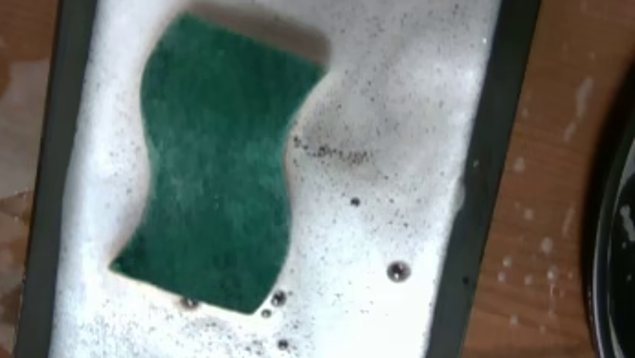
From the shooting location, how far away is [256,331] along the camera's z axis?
0.29 m

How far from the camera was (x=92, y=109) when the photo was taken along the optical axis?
0.27 meters

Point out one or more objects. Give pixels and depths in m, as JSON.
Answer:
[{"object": "sponge", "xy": [217, 166], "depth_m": 0.265}]

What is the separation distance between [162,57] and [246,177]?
0.06 m

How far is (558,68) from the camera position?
0.29 metres

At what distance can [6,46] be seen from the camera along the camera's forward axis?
0.27 m

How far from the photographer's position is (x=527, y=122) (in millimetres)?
293

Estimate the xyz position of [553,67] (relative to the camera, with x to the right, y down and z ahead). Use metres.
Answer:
(0.117, -0.055, 0.291)

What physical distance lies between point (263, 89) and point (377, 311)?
0.391 ft

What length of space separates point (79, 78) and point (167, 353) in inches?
5.20

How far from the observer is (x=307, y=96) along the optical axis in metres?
0.27

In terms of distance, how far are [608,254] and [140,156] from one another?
0.763ft

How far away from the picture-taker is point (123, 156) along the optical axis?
272mm

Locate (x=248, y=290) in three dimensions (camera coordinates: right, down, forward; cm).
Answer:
(-3.1, 5.2, 27.5)

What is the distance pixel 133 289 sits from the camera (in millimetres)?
279
